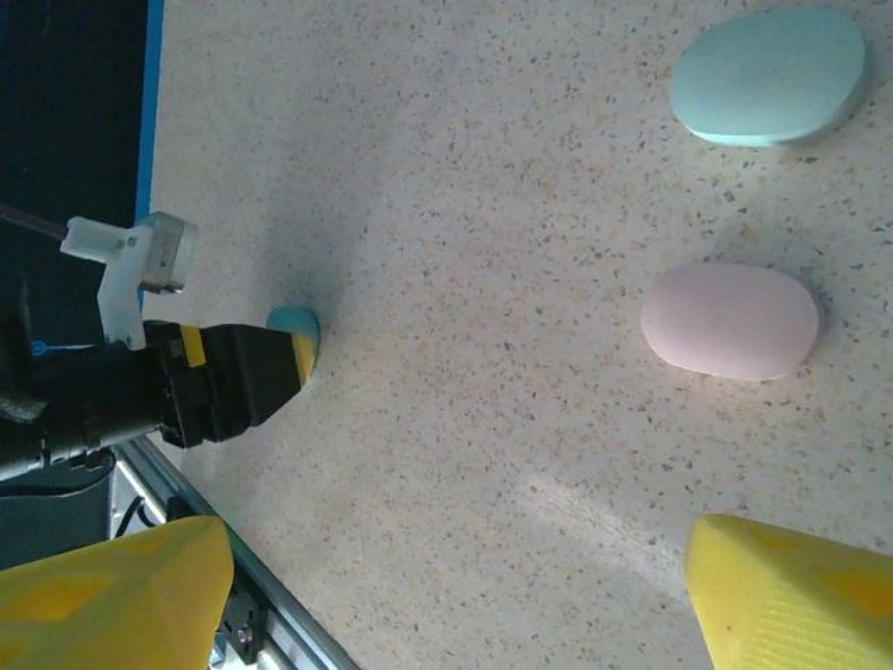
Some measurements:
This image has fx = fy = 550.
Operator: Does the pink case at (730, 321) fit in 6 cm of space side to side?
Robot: Yes
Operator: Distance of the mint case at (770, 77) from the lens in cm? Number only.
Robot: 17.9
